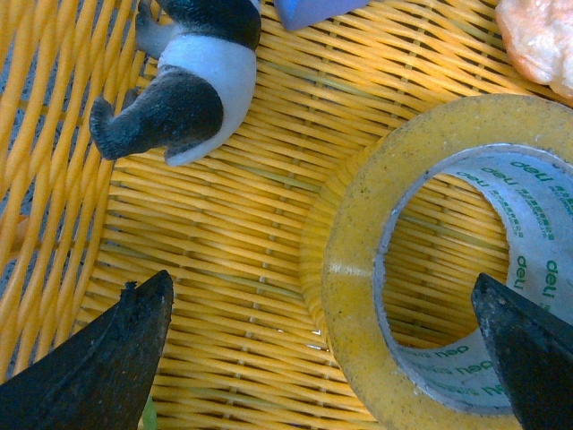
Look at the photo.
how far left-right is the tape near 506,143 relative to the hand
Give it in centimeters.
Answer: Right by 5.4 cm.
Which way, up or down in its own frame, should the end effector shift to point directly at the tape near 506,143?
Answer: Up.
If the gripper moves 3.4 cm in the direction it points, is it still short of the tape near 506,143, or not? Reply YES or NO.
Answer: NO.
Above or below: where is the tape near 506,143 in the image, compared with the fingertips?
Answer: Above.
